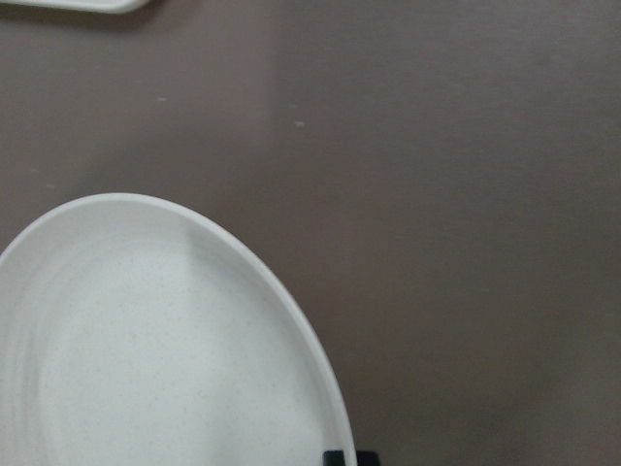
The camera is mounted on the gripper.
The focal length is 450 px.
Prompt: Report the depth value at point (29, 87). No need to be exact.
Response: About 10 in from the camera.

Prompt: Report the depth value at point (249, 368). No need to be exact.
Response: About 8 in from the camera.

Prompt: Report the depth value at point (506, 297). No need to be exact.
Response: About 8 in from the camera.

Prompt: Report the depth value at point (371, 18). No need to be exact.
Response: About 8 in from the camera.

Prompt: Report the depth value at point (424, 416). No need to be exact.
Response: About 8 in from the camera.

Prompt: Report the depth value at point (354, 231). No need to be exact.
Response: About 9 in from the camera.

